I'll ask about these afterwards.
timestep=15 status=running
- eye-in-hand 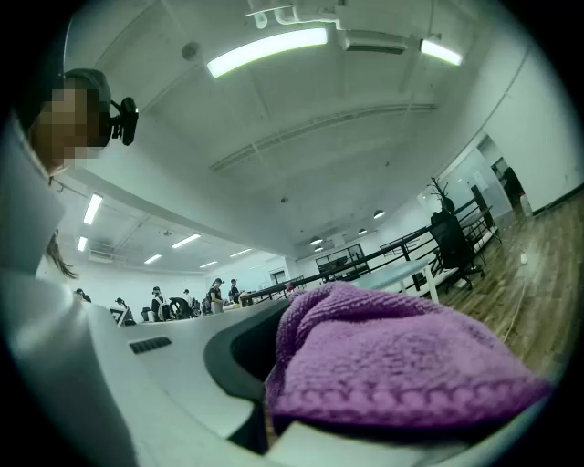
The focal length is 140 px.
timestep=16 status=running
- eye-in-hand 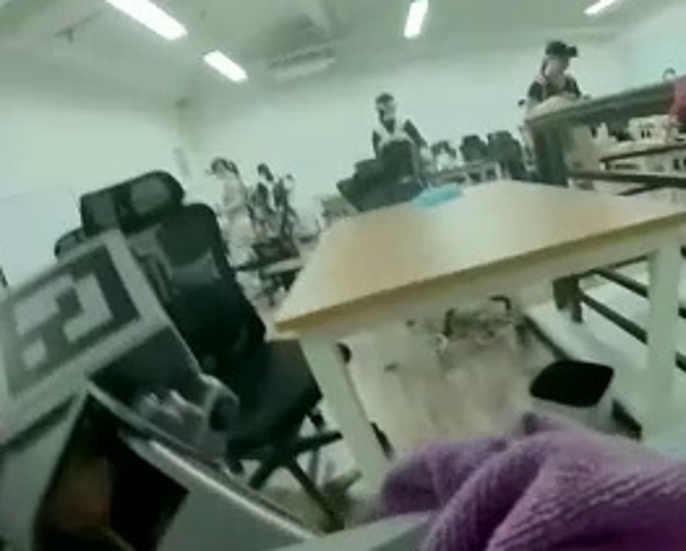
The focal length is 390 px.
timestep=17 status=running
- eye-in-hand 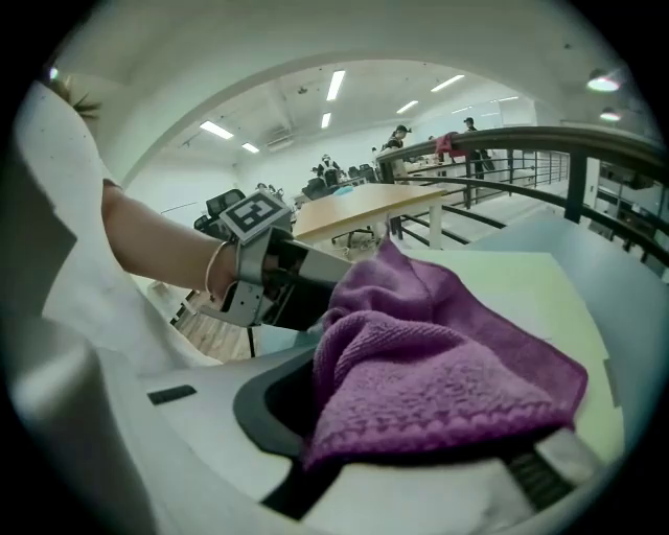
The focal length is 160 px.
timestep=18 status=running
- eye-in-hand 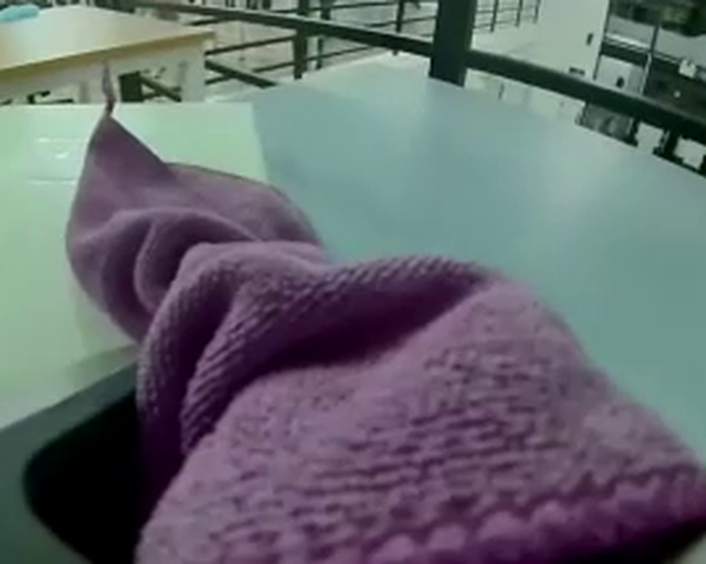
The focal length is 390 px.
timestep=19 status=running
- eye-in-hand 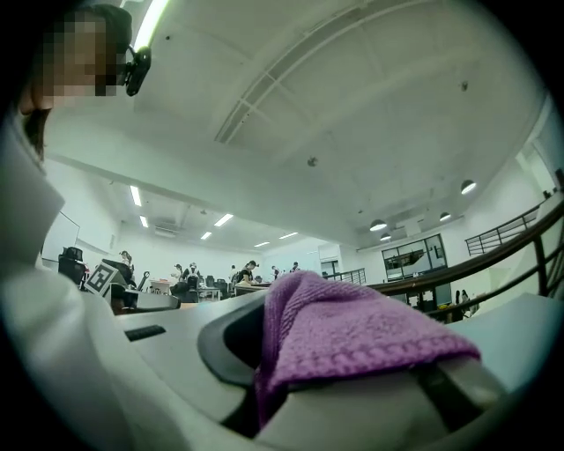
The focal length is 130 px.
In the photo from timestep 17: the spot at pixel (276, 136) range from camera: 4.8 metres.
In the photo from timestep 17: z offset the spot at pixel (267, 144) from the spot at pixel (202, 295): 2.3 metres.
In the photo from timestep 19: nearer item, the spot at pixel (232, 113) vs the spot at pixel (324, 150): The spot at pixel (232, 113).
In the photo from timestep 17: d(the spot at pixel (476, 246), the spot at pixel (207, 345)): 2.3 metres.
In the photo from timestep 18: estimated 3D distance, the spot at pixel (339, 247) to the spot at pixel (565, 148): 0.3 metres.
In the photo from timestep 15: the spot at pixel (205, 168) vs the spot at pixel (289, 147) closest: The spot at pixel (205, 168).
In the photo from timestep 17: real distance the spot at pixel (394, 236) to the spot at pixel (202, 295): 3.6 metres.
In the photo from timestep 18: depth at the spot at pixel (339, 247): 0.3 metres.
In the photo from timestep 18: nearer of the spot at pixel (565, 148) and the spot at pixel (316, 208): The spot at pixel (316, 208).
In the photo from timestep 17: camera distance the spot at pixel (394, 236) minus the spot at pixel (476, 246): 1.5 metres.
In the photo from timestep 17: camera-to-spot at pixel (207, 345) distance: 1.4 metres.
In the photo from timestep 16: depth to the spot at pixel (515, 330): 1.9 metres.
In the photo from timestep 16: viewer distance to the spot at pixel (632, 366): 1.1 metres.
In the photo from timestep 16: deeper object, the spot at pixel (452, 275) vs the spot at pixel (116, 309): The spot at pixel (452, 275).
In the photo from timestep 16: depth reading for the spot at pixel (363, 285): 0.7 metres.
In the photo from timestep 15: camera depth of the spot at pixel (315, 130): 2.2 metres.
